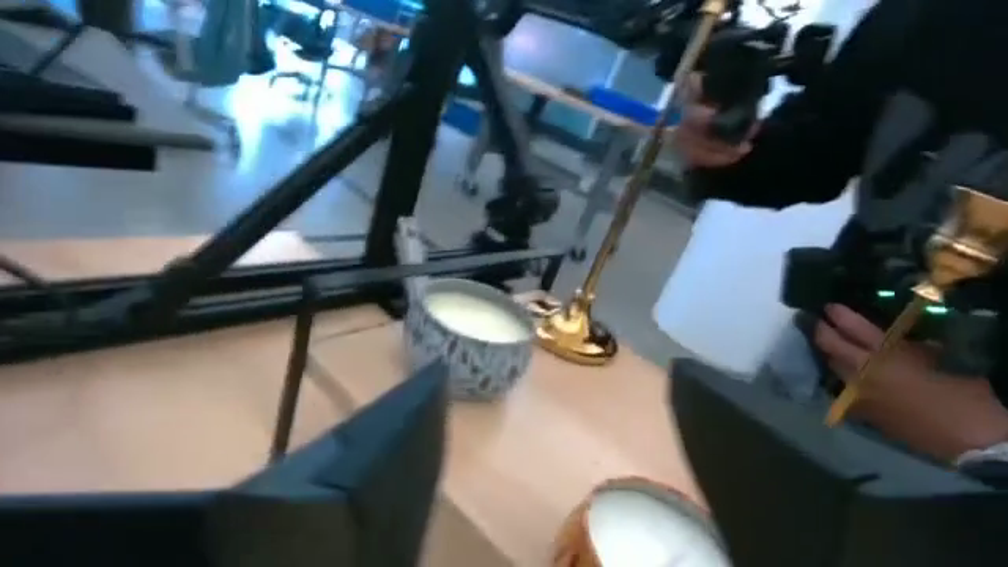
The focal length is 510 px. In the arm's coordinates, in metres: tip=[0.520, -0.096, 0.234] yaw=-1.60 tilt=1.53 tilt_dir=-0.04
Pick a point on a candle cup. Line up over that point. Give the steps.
Candle cup: pixel (470, 340)
Going straight down, the gripper lands: below the image
Gap right in the image ≈ -0.013 m
Gap up in the image ≈ 0.099 m
Image right, in the arm's axes = (cos(yaw), sin(yaw)) = (cos(-1.60), sin(-1.60)) = (-0.029, -1.000)
Image up, in the arm's axes = (-sin(yaw), cos(yaw)) = (1.000, -0.029)
Move = gap right × image right + gap up × image up = -0.013 × (-0.029, -1.000) + 0.099 × (1.000, -0.029) = (0.099, 0.010) m
New position = tip + move = (0.520, -0.096) + (0.099, 0.010) = (0.619, -0.086) m
Length of the move = √(0.099² + 0.010²) = 0.100 m
Lined up to begin with (within 0.02 m)? 0.100 ≥ 0.02, so no
